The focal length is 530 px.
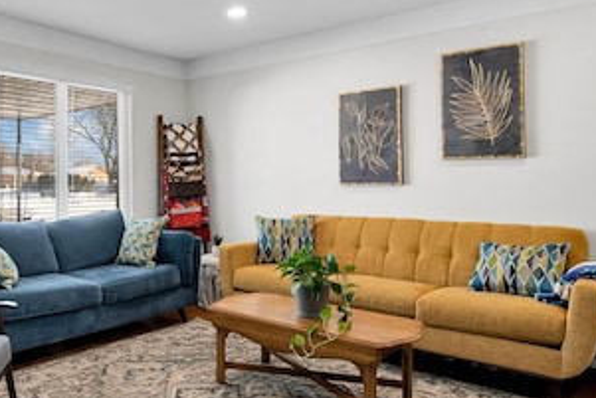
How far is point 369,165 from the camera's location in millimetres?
4696

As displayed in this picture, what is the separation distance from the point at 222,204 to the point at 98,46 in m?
2.03

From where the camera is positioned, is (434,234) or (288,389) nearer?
(288,389)

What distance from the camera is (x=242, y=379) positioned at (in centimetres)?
317

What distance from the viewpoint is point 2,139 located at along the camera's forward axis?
396cm

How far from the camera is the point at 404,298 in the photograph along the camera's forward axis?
369 centimetres

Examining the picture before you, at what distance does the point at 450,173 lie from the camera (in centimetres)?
441

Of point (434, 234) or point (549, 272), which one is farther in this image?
point (434, 234)

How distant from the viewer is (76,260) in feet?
13.3

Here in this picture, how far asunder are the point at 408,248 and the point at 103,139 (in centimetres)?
291

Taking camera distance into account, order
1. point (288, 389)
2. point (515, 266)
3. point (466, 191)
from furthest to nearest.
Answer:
point (466, 191) > point (515, 266) > point (288, 389)

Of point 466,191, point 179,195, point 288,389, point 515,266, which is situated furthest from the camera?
point 179,195

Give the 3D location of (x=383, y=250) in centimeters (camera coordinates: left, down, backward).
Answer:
(-60, 39, -440)

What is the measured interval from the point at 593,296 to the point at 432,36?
2.23m

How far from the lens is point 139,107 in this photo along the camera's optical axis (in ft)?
17.0

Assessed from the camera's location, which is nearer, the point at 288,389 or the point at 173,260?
the point at 288,389

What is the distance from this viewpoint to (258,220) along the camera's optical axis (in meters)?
4.67

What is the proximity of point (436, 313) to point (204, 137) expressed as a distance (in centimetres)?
314

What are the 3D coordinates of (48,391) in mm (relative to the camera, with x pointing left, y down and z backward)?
(1386, 1071, -2763)

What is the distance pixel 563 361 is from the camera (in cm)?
312

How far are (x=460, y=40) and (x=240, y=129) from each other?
2130 mm

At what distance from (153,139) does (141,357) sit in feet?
8.53

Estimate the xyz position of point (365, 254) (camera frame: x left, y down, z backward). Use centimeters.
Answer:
(-47, 43, -442)
